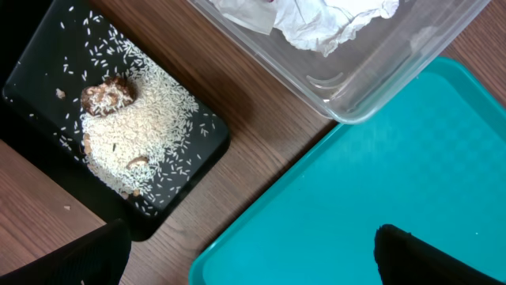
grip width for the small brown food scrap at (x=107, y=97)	0.03 m
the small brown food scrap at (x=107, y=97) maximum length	0.06 m
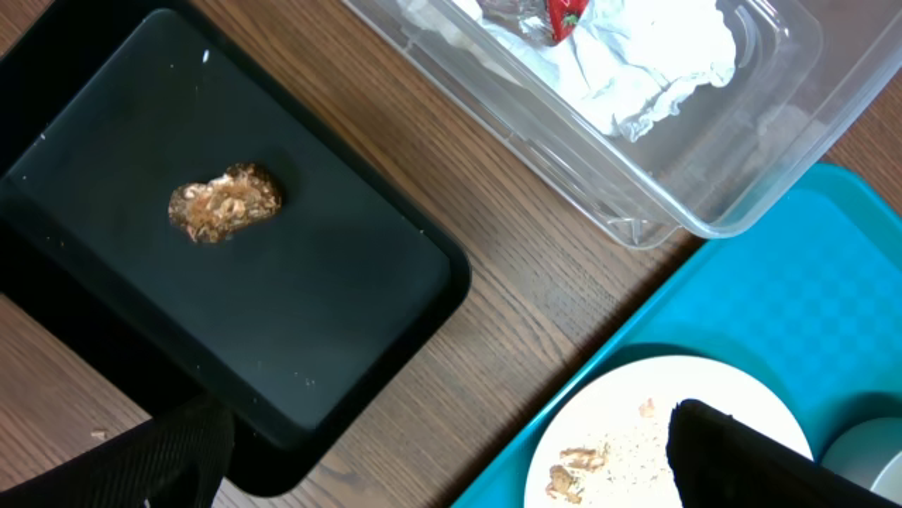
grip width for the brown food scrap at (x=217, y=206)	0.03 m
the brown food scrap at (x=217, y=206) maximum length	0.07 m
